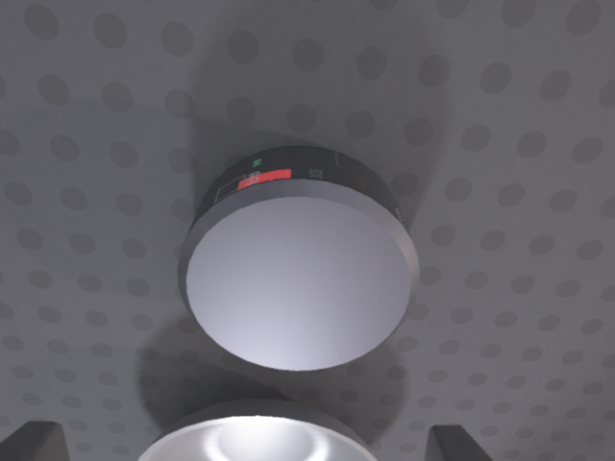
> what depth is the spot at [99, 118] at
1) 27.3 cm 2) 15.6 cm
2
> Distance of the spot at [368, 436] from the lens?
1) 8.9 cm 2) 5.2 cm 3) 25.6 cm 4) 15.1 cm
3
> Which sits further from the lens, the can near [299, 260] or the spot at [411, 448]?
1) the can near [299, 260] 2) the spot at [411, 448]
2
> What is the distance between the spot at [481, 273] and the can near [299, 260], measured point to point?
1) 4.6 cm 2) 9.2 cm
2
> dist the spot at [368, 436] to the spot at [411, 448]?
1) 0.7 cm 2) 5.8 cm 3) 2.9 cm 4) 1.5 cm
3
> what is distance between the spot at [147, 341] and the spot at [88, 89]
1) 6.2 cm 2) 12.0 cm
2
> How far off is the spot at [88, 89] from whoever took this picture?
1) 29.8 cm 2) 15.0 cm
2
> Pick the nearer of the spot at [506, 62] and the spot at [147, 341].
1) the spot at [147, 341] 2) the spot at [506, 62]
2
